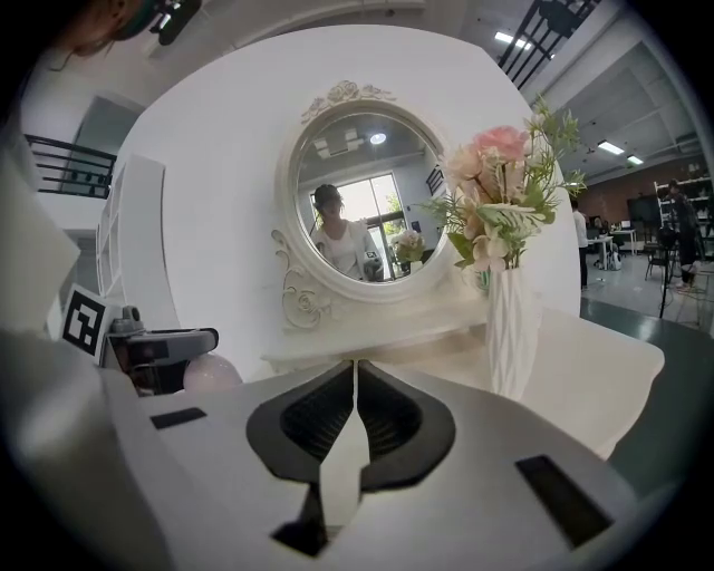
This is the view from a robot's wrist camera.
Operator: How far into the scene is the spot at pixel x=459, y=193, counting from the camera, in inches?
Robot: Somewhere near 6.2 in.
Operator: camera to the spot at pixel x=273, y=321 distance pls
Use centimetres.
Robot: It's roughly 50.8 cm from the lens.
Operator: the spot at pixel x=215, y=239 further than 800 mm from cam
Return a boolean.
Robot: false
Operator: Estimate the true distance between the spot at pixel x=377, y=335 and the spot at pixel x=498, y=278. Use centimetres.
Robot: It comes to 27.6 cm.
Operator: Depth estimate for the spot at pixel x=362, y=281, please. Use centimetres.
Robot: About 44.9 cm from the camera.
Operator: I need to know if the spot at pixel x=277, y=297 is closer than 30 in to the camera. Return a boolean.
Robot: true
